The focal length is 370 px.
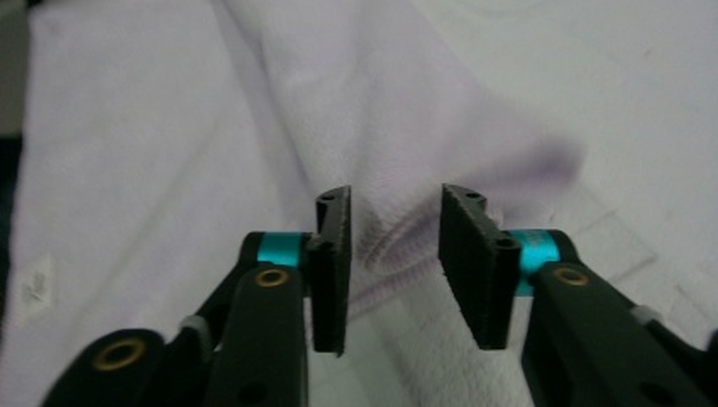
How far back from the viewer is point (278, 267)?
0.236ft

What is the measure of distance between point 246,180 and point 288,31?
9.2 cm

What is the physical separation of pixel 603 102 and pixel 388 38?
10.4 centimetres

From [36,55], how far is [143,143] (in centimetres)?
17.2

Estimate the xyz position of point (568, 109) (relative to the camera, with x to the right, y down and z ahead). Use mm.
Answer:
(91, -41, 159)

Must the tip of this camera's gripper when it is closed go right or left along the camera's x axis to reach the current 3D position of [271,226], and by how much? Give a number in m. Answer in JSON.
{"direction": "left", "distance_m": 0.046}

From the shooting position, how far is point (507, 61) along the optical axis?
7.04 inches

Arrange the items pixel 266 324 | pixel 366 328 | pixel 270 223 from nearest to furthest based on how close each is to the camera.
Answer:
pixel 266 324, pixel 366 328, pixel 270 223

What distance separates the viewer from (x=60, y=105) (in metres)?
0.242

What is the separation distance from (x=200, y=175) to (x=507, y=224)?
0.144m

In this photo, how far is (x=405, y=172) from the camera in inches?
5.09

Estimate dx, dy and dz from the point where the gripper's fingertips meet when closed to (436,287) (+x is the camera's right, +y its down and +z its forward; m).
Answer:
(0.019, 0.024, 0.022)

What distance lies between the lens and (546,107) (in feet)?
0.531

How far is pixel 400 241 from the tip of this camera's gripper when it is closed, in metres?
0.009

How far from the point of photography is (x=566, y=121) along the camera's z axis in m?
0.156

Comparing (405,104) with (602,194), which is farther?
(405,104)

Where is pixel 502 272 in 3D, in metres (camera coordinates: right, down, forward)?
(0.028, 0.014, 0.072)

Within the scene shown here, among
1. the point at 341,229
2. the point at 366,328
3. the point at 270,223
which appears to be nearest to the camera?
the point at 341,229

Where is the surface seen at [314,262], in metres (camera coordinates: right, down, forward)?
(-0.009, 0.012, 0.074)

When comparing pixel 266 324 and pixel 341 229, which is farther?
pixel 341 229

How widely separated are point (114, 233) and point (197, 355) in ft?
0.491

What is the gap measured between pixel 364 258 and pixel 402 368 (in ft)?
0.129

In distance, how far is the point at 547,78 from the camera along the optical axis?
169mm

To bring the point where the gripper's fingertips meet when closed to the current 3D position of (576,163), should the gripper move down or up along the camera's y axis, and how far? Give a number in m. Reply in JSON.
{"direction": "up", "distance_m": 0.022}

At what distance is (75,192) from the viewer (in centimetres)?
19.7

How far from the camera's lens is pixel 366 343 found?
12.9 cm
